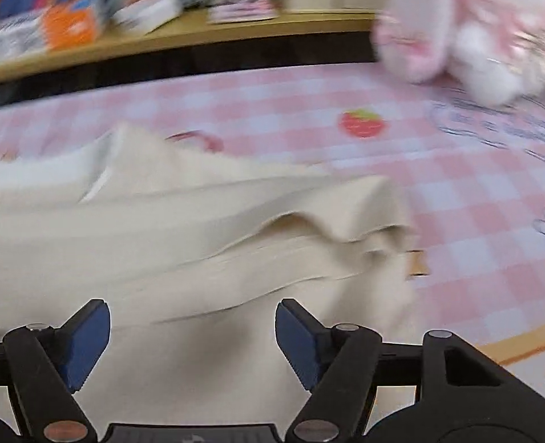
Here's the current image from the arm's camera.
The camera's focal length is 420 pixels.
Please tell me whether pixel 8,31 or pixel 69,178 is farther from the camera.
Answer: pixel 8,31
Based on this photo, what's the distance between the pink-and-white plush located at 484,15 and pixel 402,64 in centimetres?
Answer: 9.4 centimetres
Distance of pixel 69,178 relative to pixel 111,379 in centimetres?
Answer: 16.7 centimetres
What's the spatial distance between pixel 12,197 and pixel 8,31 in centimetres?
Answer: 22.8 centimetres
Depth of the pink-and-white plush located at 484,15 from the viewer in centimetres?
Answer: 30.4 centimetres
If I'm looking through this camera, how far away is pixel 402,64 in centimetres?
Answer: 36.4 centimetres
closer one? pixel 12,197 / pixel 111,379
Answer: pixel 111,379
